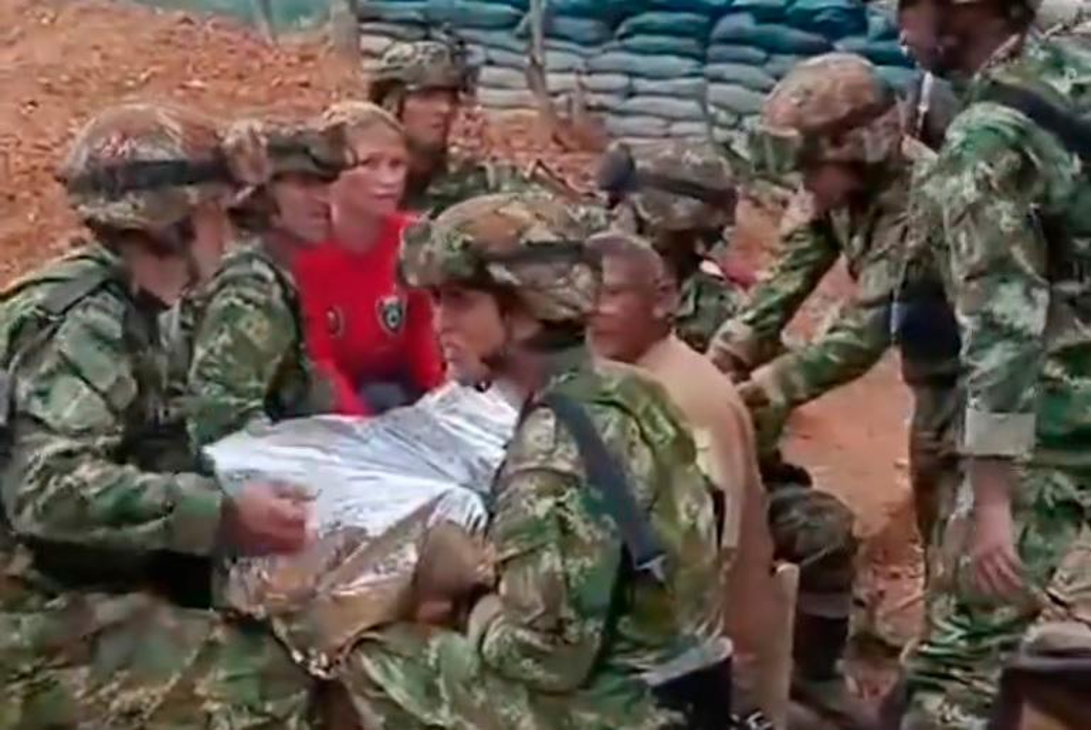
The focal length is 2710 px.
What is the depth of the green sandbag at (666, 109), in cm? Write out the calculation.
Edges: (620, 104), (704, 113)
Real size ≈ 34.0 cm
Size in the image = sqrt((704 - 620)^2 + (113 - 104)^2) = 84 px
Distance = focal length * real size / size in the image = 2710 * 34.0 / 84 = 1096.9 cm
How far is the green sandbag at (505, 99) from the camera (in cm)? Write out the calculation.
Edges: (475, 97), (534, 100)
Real size ≈ 24.9 cm
Size in the image = sqrt((534 - 475)^2 + (100 - 97)^2) = 59 px
Distance = focal length * real size / size in the image = 2710 * 24.9 / 59 = 1143.7 cm
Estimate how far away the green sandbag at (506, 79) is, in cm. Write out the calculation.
Edges: (477, 78), (527, 81)
Real size ≈ 21.3 cm
Size in the image = sqrt((527 - 477)^2 + (81 - 78)^2) = 50 px
Distance = focal length * real size / size in the image = 2710 * 21.3 / 50 = 1154.5 cm
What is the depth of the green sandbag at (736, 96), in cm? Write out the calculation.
Edges: (706, 89), (761, 107)
Real size ≈ 22.6 cm
Size in the image = sqrt((761 - 706)^2 + (107 - 89)^2) = 58 px
Distance = focal length * real size / size in the image = 2710 * 22.6 / 58 = 1056.0 cm
